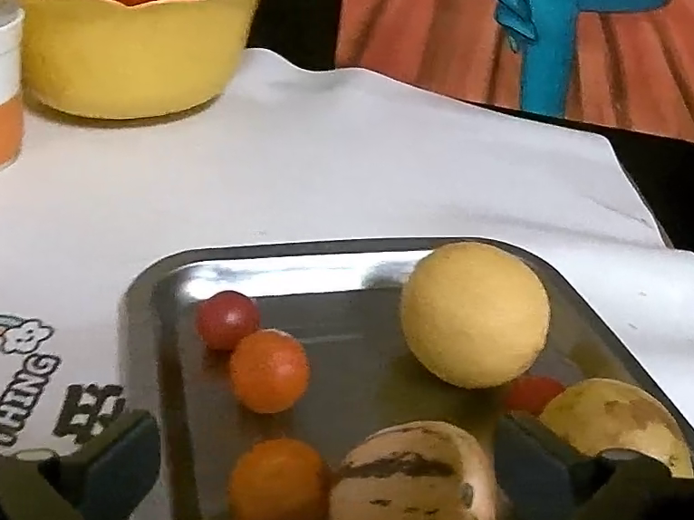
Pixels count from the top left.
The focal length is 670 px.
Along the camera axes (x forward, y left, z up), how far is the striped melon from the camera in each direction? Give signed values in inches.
(6.5, -0.9, -2.6)
